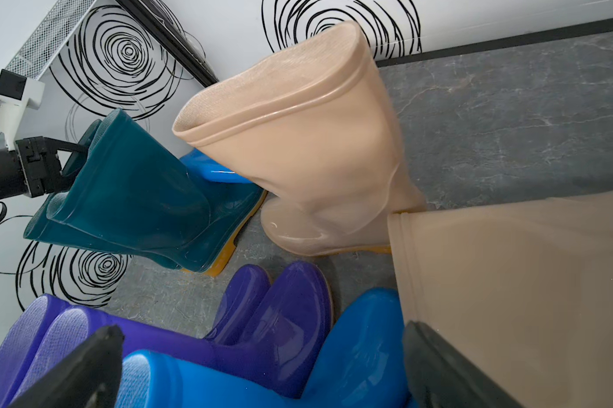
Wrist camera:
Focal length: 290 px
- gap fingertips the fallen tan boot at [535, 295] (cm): 22.3
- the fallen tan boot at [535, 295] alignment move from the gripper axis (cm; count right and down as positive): [19.0, 7.8]
